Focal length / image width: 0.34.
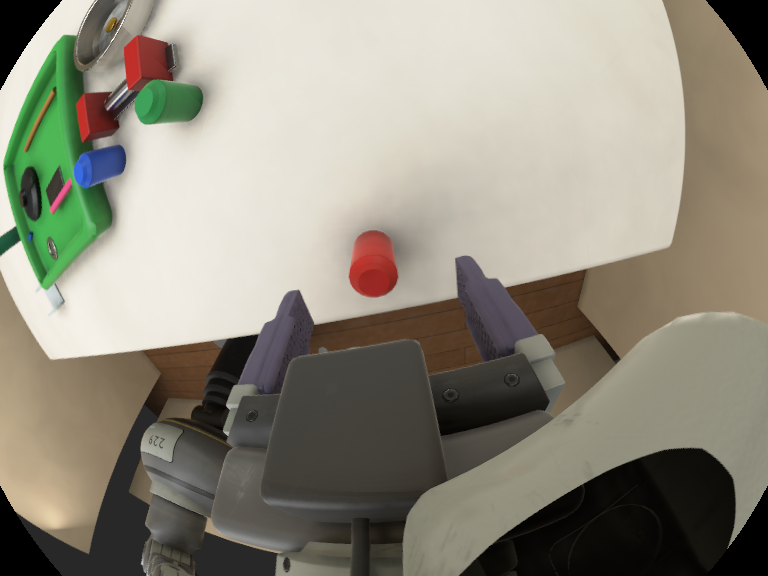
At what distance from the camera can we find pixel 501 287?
4.46 inches

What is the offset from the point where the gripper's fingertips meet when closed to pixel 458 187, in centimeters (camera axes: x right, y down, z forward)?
(6.5, -8.7, 4.3)

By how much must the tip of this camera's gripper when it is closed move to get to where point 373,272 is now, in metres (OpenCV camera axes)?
(-0.005, -0.013, 0.017)

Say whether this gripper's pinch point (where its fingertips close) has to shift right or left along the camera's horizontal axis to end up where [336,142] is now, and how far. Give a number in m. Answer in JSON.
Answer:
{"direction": "left", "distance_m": 0.034}

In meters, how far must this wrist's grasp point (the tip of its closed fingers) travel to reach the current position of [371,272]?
0.023

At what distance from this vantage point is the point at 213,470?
36.2cm

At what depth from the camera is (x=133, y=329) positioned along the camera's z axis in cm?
27.4

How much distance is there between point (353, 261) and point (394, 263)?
2.9cm

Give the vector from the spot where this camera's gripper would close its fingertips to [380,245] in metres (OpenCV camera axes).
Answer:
(0.000, -0.035, 0.035)

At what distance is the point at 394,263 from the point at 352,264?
0.098ft

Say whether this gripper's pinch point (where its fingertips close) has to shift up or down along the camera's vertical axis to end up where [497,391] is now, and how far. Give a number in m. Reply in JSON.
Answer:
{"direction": "down", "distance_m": 0.025}

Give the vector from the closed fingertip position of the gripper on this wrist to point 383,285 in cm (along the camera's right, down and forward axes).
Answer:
(0.2, -0.4, 2.3)

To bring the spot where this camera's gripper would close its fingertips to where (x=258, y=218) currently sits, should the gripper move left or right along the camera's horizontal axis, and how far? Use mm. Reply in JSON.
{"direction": "left", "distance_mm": 109}

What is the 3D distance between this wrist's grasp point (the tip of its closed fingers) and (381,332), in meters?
1.102

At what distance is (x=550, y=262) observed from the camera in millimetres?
243

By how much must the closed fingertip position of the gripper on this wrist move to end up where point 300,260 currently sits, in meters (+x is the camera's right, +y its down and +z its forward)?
(-0.075, -0.028, 0.073)

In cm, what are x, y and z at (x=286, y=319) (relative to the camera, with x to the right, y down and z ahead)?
(-5.1, 1.6, 12.9)

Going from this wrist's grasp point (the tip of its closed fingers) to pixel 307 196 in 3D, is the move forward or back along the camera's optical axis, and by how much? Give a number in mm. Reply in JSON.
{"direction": "forward", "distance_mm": 42}

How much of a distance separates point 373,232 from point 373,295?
0.060 meters

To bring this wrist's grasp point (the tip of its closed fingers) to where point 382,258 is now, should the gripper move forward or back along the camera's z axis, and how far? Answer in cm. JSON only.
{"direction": "forward", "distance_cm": 2.0}
